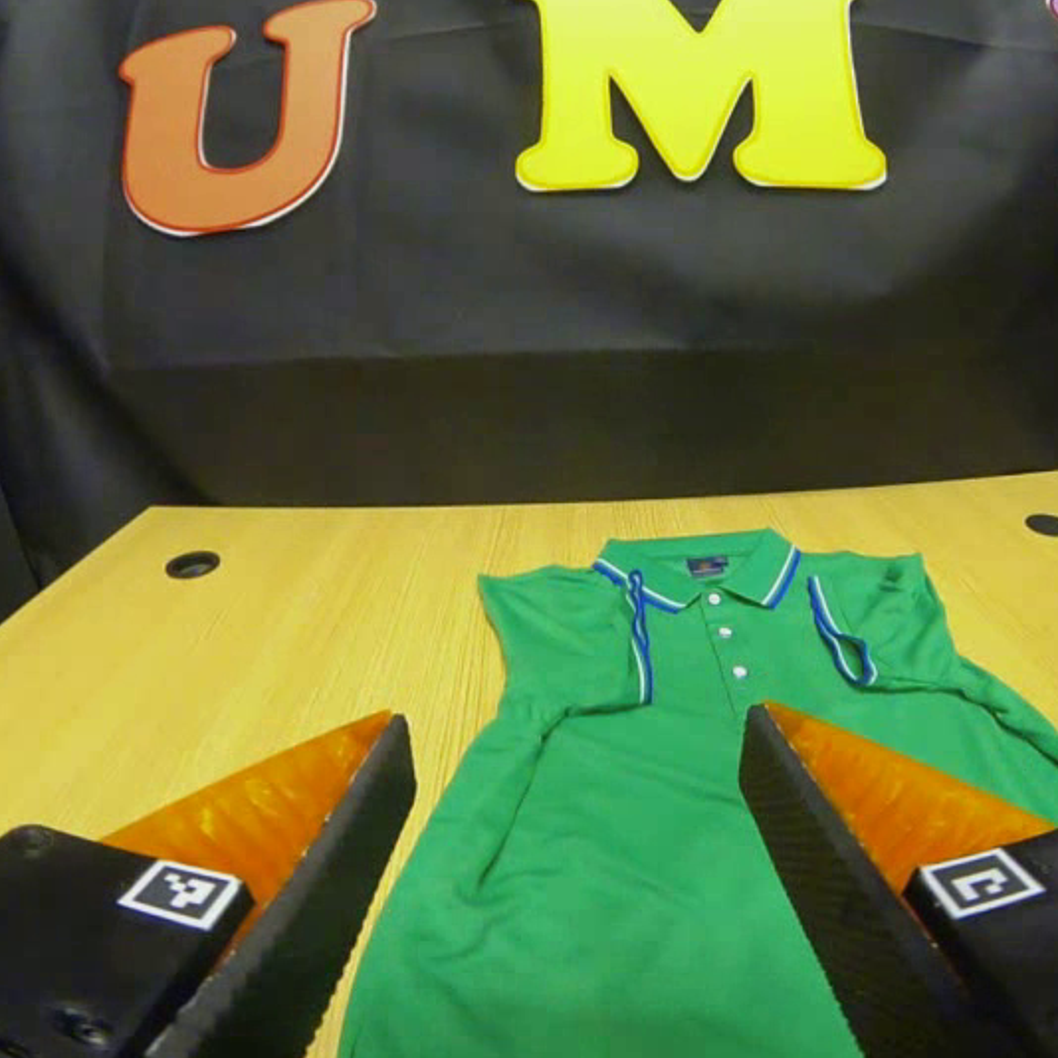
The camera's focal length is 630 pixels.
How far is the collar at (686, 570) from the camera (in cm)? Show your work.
True span ≈ 16.8 cm
Opposite edges: (601, 573), (797, 568)
Apparent span = √((797 − 601)² + (573 − 568)²) = 196 px
Distance = focal length × true span / apparent span = 630 × 16.8 / 196 = 54.0 cm
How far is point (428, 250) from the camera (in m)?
0.550
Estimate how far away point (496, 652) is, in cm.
44.6
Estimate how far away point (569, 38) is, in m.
0.470
